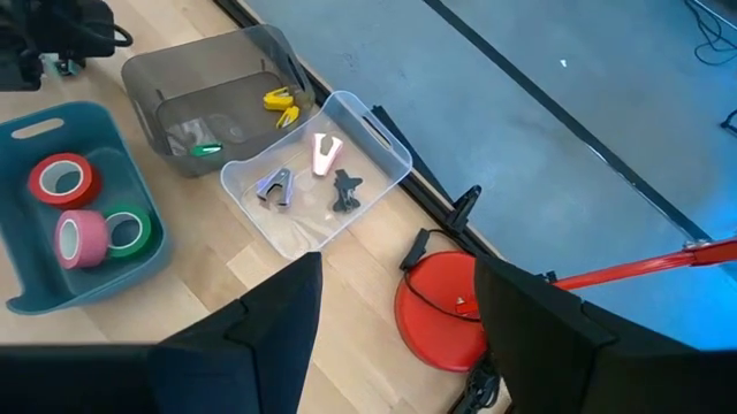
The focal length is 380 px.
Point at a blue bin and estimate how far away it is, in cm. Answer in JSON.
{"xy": [58, 288], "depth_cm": 39.8}
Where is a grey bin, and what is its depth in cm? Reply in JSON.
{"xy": [198, 82], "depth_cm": 52.2}
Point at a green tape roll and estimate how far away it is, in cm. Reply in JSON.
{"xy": [123, 213], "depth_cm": 42.4}
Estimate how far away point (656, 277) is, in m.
1.592
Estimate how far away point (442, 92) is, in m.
1.694
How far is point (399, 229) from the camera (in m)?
0.511
